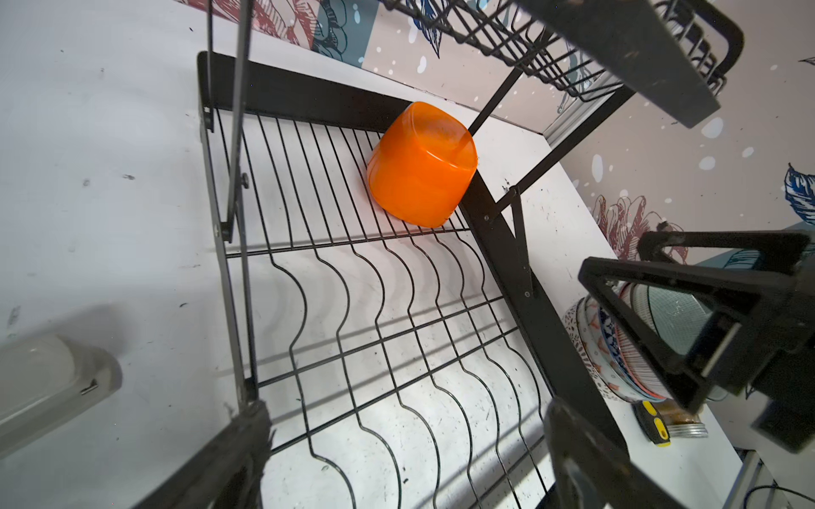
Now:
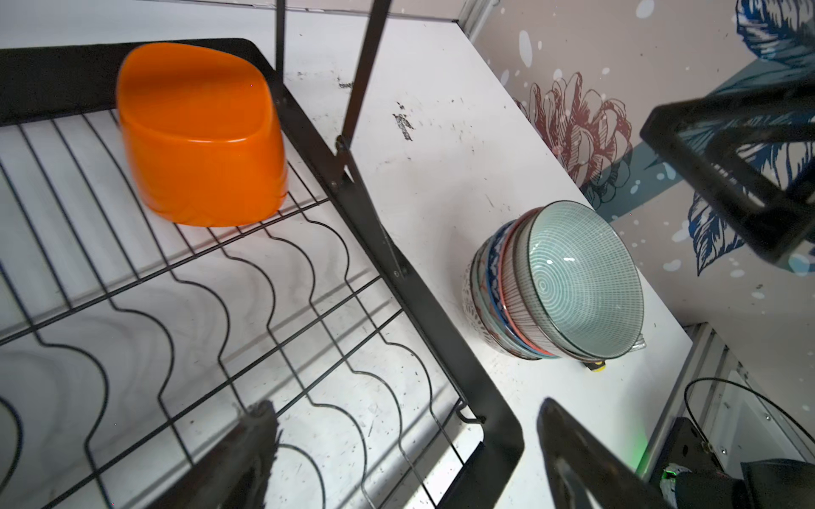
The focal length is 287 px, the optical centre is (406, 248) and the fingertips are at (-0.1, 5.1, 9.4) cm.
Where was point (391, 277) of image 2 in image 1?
[514, 299]
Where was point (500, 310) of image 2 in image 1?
[610, 344]
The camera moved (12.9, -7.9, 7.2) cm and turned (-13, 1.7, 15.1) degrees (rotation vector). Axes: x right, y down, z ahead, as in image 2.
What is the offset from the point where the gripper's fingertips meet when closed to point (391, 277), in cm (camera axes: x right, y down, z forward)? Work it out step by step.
In image 1: (514, 299)
Lens distortion: small
Without the rotation = (514, 299) rotated by (13, -1.7, -15.1) degrees = (505, 206)
Parallax in x = 505 − 391 = 114 px
Pixels from centre = 505 − 406 = 99 px
Depth = (focal length × move right − pixels from centre × move ahead) / parallax = (287 × 12.9 − 99 × 7.2) / 114 = (3702.3 − 712.8) / 114 = 2989.5 / 114 = 26.2 cm
Right of the camera ≈ -1.3 cm
Down from the camera ≈ 2.5 cm
From the fingertips = (right, down, depth) − fingertips = (-1.3, 2.5, 26.2) − (-0.1, 5.1, 9.4) = (-1.2, -2.6, 16.8) cm
Is that point where the fingertips would close? no
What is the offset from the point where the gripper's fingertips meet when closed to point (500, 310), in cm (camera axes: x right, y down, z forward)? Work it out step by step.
In image 1: (610, 344)
Lens distortion: small
Without the rotation = (610, 344) rotated by (13, -1.7, -15.1) degrees = (601, 223)
Parallax in x = 601 − 500 = 101 px
Pixels from centre = 601 − 406 = 195 px
Depth = (focal length × move right − pixels from centre × move ahead) / parallax = (287 × 12.9 − 195 × 7.2) / 101 = (3702.3 − 1404) / 101 = 2298.3 / 101 = 22.8 cm
Right of the camera ≈ 7.5 cm
Down from the camera ≈ 4.6 cm
From the fingertips = (right, down, depth) − fingertips = (7.5, 4.6, 22.8) − (-0.1, 5.1, 9.4) = (7.6, -0.5, 13.4) cm
Is that point where the fingertips would close? no
